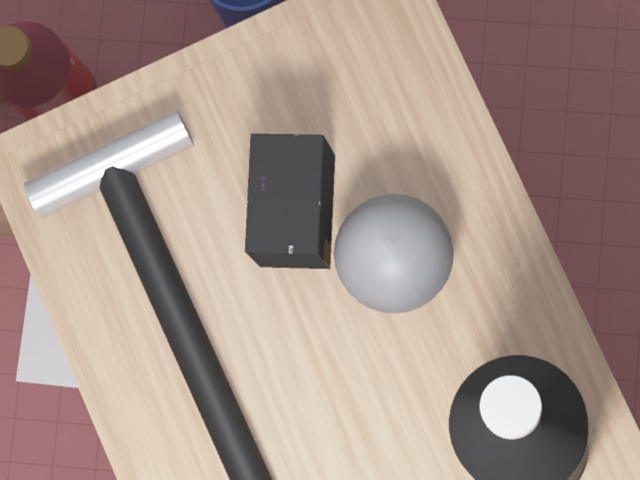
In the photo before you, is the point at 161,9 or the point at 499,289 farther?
the point at 161,9

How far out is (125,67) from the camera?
1814mm

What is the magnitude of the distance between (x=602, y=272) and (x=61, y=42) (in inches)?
17.95

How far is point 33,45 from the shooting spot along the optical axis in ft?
5.49

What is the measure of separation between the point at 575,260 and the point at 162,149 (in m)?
0.44

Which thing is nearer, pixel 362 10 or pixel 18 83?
pixel 362 10

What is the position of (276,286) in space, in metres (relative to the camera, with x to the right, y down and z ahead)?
(-0.028, 0.030, 1.432)

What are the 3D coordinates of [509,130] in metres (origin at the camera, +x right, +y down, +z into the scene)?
(0.150, -0.087, 1.767)

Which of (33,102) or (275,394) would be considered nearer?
(275,394)

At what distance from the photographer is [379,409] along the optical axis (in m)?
1.41

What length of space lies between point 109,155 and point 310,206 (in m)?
0.15

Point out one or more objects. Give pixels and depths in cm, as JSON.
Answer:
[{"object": "hammer", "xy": [157, 272], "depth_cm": 141.7}]

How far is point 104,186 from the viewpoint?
143.2 centimetres

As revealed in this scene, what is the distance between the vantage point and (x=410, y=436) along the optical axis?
1.41 m

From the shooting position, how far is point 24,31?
1.68m

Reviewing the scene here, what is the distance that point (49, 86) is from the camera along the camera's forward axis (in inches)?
66.68

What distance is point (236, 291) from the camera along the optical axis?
1.44 m

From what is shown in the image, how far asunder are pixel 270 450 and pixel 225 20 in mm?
461
